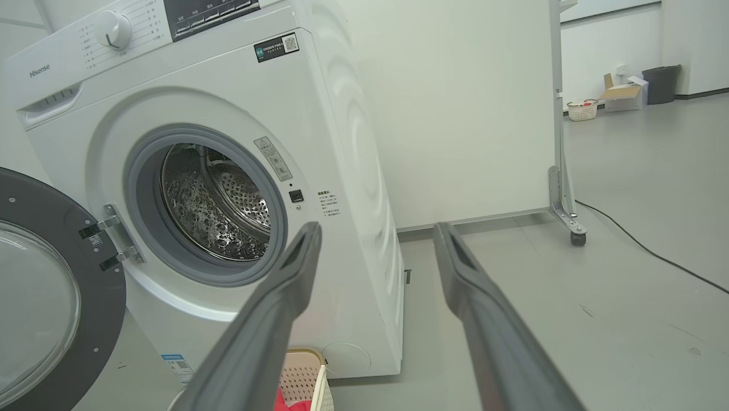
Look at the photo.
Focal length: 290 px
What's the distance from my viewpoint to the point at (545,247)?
About 92.4 cm from the camera.

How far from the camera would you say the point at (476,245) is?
I'd say 104.7 cm.

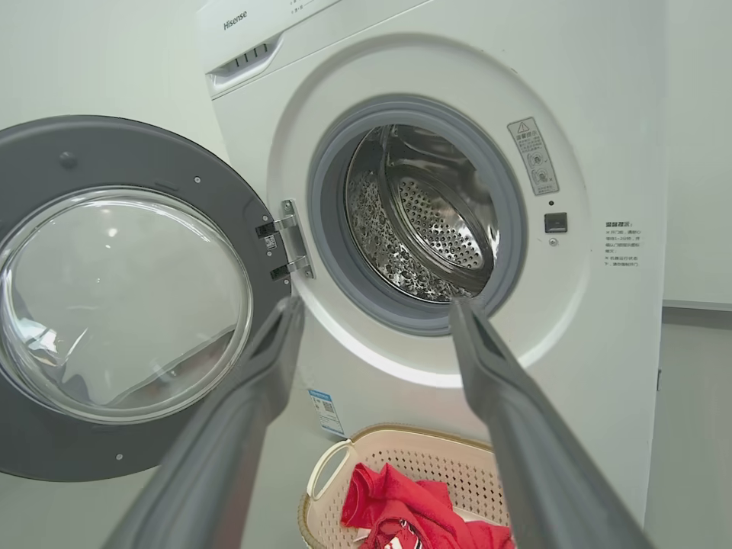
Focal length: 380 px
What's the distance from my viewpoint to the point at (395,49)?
About 41.0 cm from the camera.

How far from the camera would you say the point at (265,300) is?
I'd say 55.3 cm.

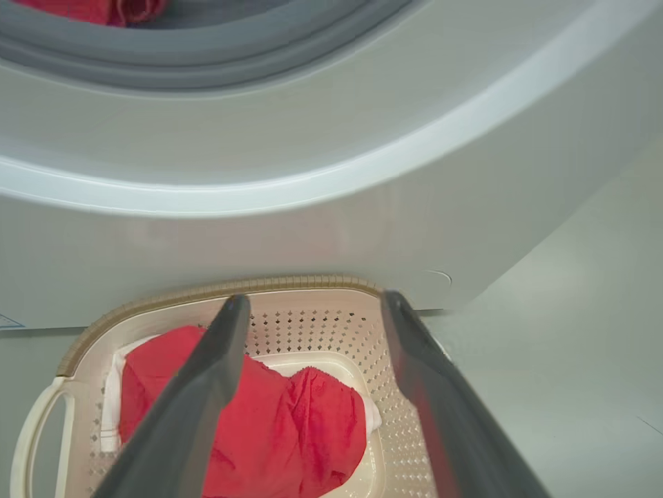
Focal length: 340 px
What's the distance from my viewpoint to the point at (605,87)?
About 14.3 cm from the camera.

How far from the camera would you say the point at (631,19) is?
I'd say 12.1 cm.

